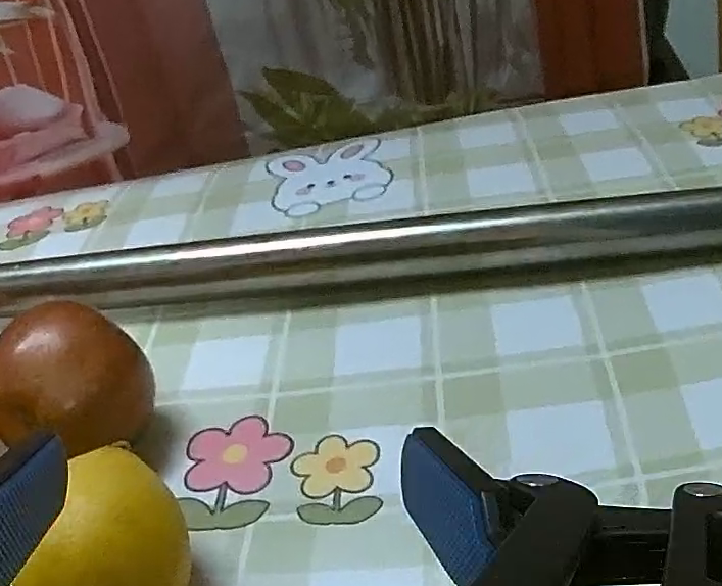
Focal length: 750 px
- camera proximity the surface at (372, 294) vs the surface at (599, 474): surface at (599, 474)
- spatial distance the surface at (274, 313) to the surface at (599, 474) (centimeters): 16.8
- depth to the surface at (274, 313) (centimeters): 34.8
- more distant: the surface at (707, 169) or the surface at (97, 332): surface at (707, 169)
- more remote of the surface at (87, 97) and the surface at (108, 456): surface at (87, 97)
- distance between the surface at (108, 456) and the surface at (372, 294) (centimeters): 15.9
- the surface at (707, 169)–the surface at (87, 97) distance (centimeters): 54.2
